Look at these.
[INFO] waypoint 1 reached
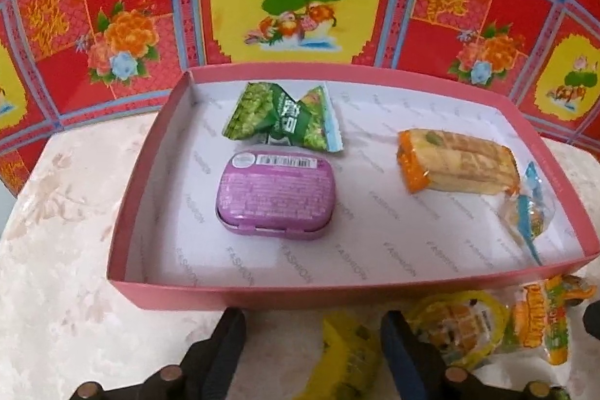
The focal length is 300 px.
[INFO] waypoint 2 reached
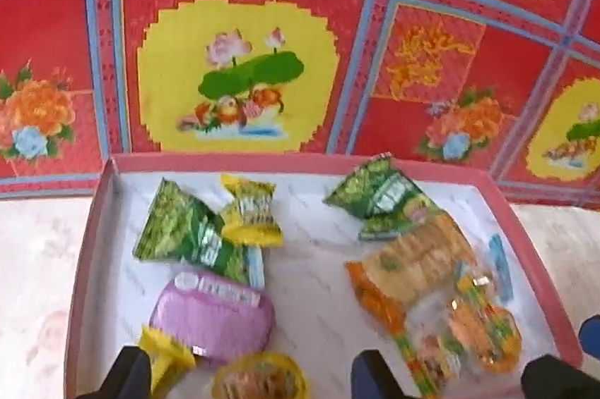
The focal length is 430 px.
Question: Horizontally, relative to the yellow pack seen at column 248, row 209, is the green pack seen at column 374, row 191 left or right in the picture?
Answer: right

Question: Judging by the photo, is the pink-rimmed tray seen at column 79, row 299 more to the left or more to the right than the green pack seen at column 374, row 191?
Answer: left

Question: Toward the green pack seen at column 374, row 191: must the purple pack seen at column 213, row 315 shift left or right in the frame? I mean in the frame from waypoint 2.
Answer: right

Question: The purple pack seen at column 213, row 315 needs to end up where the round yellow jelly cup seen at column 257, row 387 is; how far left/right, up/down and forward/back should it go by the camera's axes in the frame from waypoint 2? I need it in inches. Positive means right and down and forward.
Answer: (+0.9, +1.2, -0.9)

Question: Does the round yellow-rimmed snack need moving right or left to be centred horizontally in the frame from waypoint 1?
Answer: left

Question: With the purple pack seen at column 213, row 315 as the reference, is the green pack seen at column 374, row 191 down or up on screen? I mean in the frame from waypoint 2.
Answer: up

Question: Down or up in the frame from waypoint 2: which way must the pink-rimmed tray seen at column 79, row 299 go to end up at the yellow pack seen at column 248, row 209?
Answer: up

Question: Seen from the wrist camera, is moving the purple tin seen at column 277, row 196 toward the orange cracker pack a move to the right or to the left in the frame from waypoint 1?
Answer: right

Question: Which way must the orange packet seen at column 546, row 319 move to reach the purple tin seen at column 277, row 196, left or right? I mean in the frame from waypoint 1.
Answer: left

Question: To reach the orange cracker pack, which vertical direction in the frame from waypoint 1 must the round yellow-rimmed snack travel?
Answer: up

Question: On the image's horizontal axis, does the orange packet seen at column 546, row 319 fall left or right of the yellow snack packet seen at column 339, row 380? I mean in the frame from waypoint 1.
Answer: right

